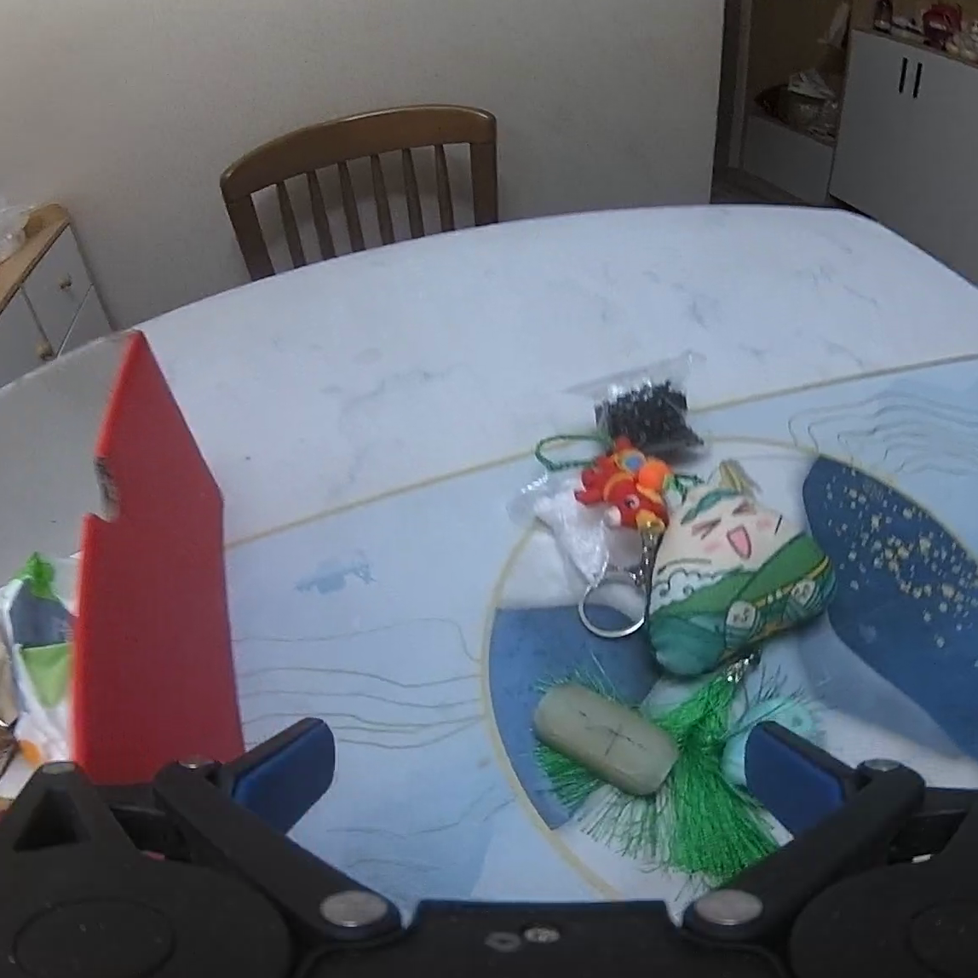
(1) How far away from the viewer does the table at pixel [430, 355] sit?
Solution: I'd say 37.0 cm.
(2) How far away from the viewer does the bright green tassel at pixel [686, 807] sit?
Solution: I'd say 20.5 cm.
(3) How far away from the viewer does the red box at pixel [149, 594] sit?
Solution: I'd say 17.7 cm.
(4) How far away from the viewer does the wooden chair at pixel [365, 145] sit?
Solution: I'd say 80.7 cm.
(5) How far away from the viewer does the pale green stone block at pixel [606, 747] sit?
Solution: I'd say 20.5 cm.
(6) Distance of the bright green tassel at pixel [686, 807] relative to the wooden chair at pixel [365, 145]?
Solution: My estimate is 102.7 cm.
